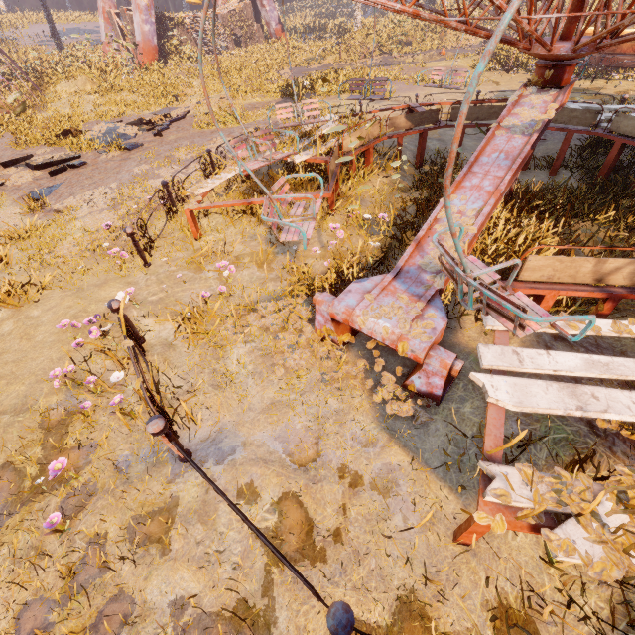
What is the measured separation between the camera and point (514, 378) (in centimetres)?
281

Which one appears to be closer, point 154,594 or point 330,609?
point 330,609

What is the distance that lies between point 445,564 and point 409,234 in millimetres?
5034

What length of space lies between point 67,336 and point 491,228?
6.87 meters

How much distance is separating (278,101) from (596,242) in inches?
585

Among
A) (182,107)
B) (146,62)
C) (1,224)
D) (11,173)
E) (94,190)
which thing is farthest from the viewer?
(146,62)

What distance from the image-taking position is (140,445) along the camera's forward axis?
3.29m

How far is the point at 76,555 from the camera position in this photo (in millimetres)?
2746

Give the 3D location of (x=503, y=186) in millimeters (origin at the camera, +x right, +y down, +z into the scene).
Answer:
(2440, -1724, 4164)

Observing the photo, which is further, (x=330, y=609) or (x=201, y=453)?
(x=201, y=453)

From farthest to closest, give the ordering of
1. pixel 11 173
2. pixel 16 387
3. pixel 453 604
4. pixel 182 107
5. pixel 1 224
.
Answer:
pixel 182 107 → pixel 11 173 → pixel 1 224 → pixel 16 387 → pixel 453 604

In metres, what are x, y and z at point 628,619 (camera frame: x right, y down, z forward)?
(2.16, 2.10, 2.20)

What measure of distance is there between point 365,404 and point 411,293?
1.39 metres

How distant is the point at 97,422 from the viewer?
3.64m

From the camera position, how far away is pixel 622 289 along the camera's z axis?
11.8 ft

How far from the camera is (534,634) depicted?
223cm

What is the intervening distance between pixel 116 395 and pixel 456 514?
3926mm

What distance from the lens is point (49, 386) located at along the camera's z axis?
404 cm

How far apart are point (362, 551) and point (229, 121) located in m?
15.4

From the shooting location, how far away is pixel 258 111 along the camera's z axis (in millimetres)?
14516

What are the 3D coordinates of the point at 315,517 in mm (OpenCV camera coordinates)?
(-22, 1788, 2840)

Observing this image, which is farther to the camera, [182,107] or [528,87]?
[182,107]

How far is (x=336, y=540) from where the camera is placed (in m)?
2.72
